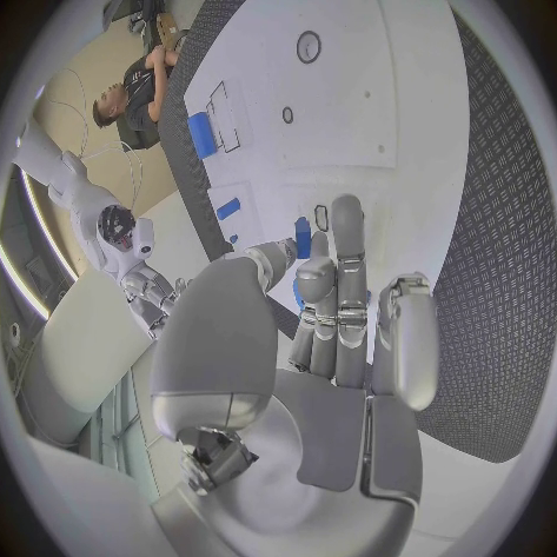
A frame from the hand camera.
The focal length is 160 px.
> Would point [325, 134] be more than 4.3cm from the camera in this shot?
Yes
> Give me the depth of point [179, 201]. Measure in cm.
133cm
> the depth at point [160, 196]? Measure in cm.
120cm
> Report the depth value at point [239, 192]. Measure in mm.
222mm
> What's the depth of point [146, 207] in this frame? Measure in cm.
113cm
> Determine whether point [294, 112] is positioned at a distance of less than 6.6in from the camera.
Yes
